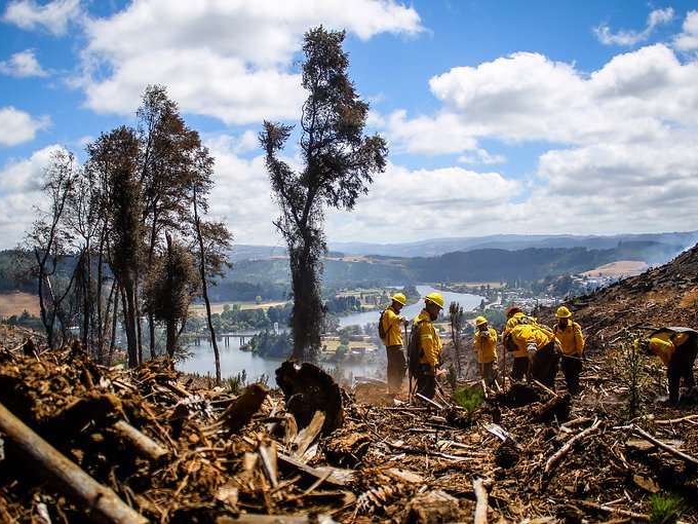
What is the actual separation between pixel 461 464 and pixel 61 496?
10.8ft

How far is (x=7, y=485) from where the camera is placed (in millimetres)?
2963

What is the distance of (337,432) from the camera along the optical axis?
513 centimetres

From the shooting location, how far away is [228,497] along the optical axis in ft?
10.4

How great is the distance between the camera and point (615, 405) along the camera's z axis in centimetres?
874

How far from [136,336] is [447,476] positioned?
2629 centimetres

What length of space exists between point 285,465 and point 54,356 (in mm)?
2135

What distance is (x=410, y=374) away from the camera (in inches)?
359

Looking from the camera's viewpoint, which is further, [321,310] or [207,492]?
[321,310]

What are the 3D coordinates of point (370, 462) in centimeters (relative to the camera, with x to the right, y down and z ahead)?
(17, 168, 451)

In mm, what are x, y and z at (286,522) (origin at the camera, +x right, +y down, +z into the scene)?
(-340, 1414, 2915)

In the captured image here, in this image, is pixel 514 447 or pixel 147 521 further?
pixel 514 447

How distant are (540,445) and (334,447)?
6.97 ft

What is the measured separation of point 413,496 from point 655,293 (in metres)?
20.2

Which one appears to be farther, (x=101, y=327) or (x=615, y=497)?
(x=101, y=327)

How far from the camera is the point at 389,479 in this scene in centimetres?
416

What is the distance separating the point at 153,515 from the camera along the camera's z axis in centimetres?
299

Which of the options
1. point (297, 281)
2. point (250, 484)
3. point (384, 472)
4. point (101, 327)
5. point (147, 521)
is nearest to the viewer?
point (147, 521)

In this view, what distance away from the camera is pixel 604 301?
21.5 metres

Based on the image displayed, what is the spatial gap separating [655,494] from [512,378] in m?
6.27

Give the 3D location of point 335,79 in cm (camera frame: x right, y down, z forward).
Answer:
(-62, -797, 2349)

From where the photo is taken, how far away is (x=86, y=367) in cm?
411

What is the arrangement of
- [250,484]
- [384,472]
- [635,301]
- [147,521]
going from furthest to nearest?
[635,301] > [384,472] > [250,484] > [147,521]
